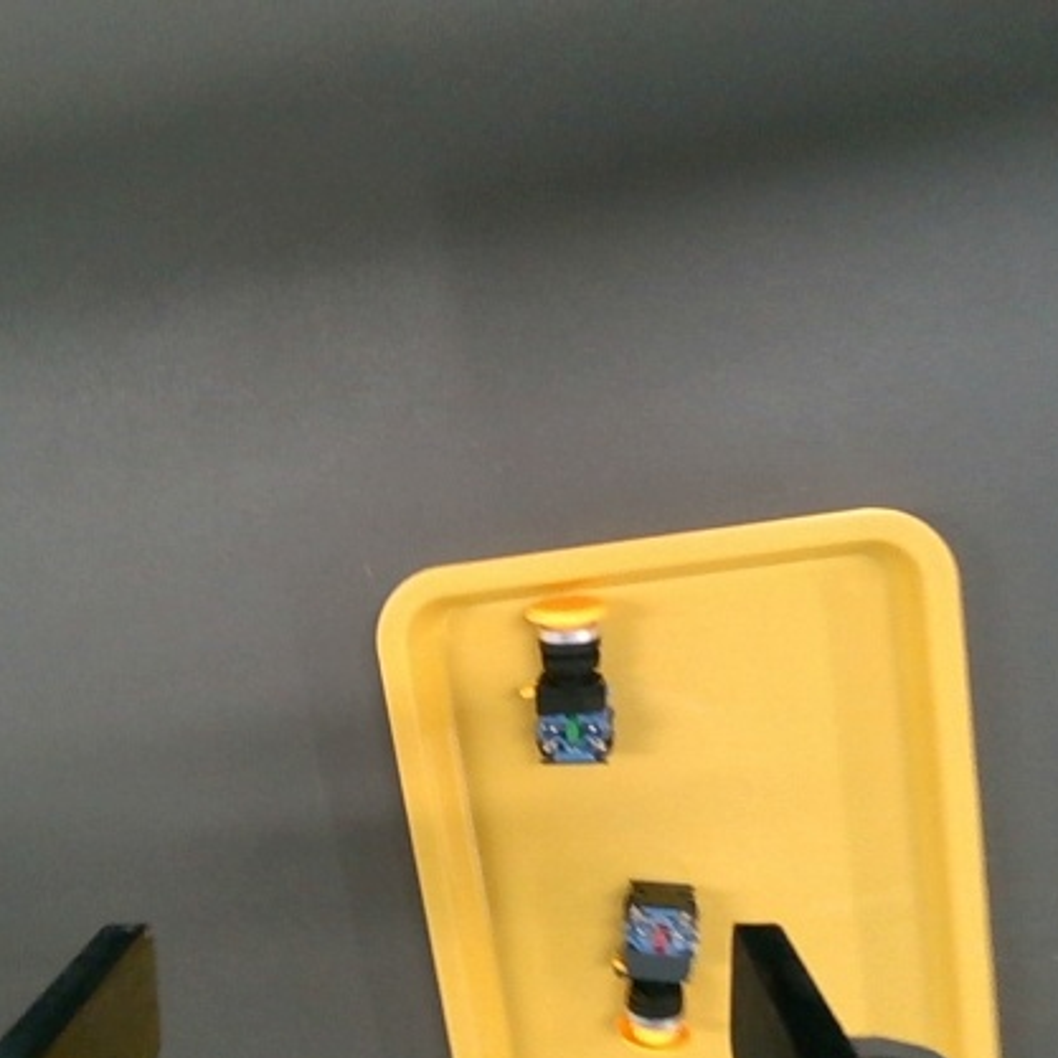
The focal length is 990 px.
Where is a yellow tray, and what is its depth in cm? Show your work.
Pixel: (782, 660)
Endpoints: (425, 895), (978, 821)
Size in the image = sqrt((978 - 425)**2 + (895 - 821)**2) = 558 px
Real size ~ 26.5 cm
Distance from the camera = focal length * real size / size in the image = 990 * 26.5 / 558 = 47.0 cm
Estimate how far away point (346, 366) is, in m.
0.48
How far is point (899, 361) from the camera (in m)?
0.44
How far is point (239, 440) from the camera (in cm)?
50.0
